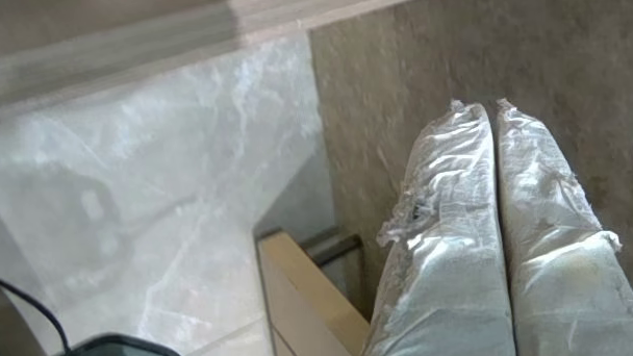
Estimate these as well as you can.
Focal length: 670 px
Along the camera's viewing axis, the low wooden box at pixel (304,312) is 88.0 cm out.
Along the camera's viewing axis, the spot at (290,2) is 30.6 cm out.
Along the camera's viewing axis, the spot at (368,178) is 85.0 cm out.
